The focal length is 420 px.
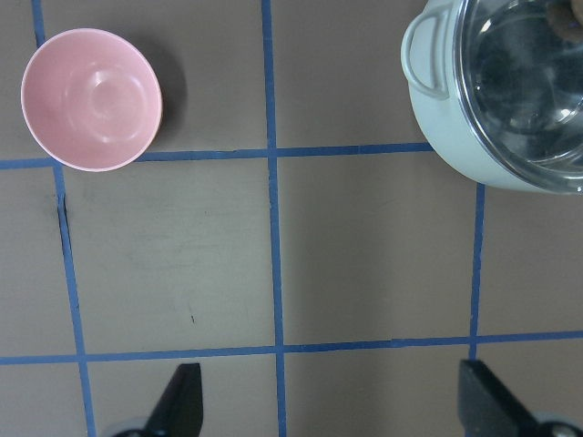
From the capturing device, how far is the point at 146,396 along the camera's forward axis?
0.523 metres

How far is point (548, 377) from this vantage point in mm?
531

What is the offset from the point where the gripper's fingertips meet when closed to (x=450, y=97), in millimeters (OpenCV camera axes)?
(122, -162, 202)

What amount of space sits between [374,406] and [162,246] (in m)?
0.330

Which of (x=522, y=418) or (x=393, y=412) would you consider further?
(x=393, y=412)

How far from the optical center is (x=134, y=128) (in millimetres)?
462

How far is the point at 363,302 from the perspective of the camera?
0.509 m

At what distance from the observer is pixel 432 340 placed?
1.702 feet

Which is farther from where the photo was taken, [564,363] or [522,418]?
[564,363]

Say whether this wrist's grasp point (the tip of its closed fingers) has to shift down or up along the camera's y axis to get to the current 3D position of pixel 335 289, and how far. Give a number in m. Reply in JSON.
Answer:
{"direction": "down", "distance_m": 0.027}

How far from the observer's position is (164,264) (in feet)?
1.622

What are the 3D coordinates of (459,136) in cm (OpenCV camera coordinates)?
(14.9, -7.4, 38.1)

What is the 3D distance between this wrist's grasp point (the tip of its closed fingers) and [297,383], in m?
0.393

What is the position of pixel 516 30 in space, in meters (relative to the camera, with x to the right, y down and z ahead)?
(0.221, -0.187, 0.419)

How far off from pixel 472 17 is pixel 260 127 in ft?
0.761

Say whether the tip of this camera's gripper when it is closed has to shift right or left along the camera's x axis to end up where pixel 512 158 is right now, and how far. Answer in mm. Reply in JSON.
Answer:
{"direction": "right", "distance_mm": 175}

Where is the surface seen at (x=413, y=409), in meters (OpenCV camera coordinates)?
(0.149, 0.243, 0.534)

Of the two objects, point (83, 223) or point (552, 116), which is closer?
point (552, 116)

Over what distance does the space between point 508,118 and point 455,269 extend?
0.181m

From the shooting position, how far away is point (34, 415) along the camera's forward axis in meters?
0.523

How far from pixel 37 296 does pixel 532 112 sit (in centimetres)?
58.7

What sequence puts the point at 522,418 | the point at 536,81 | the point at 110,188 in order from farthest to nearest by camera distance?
1. the point at 110,188
2. the point at 536,81
3. the point at 522,418

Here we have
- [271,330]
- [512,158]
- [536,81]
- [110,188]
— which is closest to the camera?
[512,158]

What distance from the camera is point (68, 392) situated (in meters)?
0.519

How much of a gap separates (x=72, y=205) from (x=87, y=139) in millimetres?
80

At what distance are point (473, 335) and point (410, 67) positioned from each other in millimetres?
339

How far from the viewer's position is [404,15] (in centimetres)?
45.4
